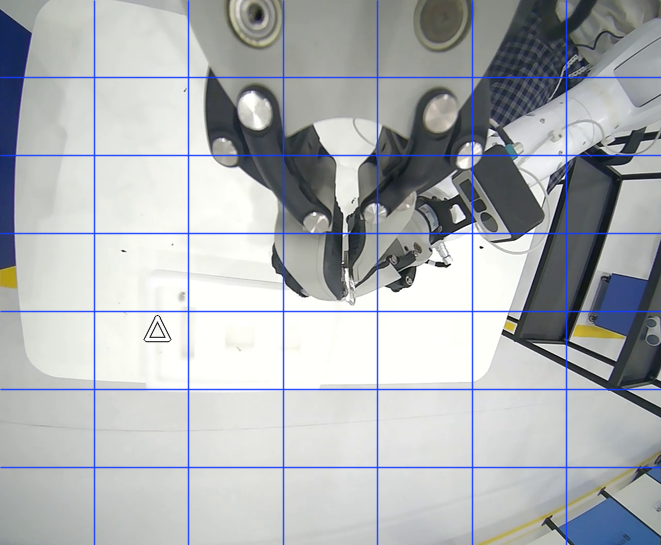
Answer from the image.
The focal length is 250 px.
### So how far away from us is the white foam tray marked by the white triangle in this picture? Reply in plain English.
It's about 394 mm away.

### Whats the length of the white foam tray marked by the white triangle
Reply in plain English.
Estimated 317 mm.

